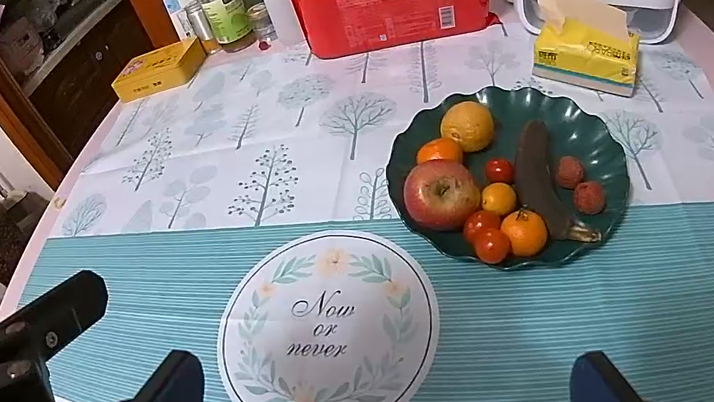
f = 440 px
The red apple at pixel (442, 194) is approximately 6.5 centimeters in width.
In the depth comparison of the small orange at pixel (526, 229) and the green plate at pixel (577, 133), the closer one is the small orange.
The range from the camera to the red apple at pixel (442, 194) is 37.0 centimeters.
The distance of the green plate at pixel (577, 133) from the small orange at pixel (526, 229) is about 16.7 centimeters.
